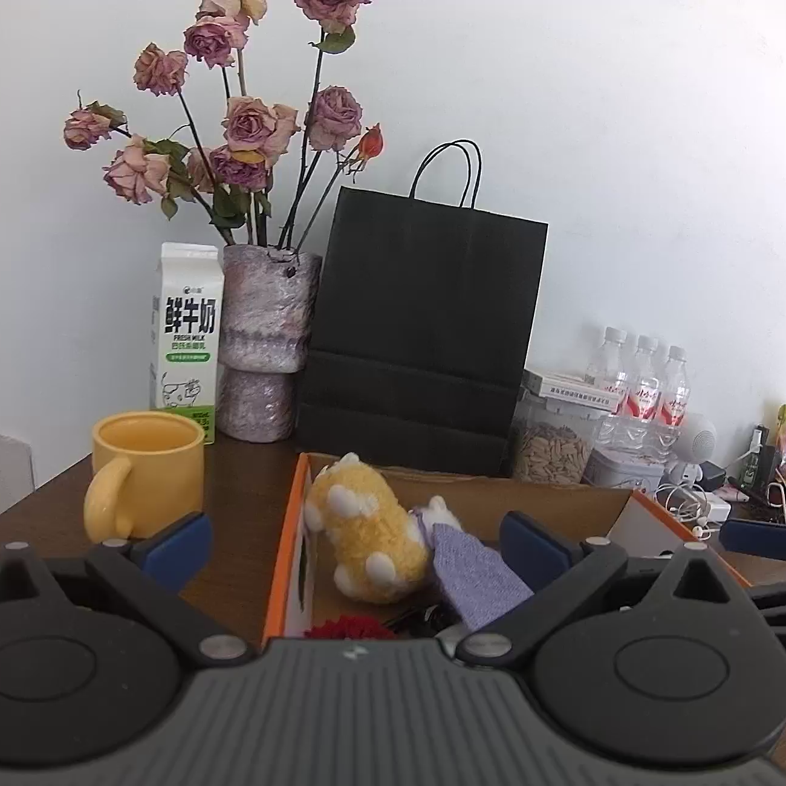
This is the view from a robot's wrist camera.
### Could you tell me the width of the yellow plush, in centimeters? Leave out the unit.
5.6

### How long do you think the yellow plush is, in centimeters? Leave out the unit.
10.3

### How far does the yellow plush lie from the point of view of this shot, in centimeters? Leave out the unit.
27.6

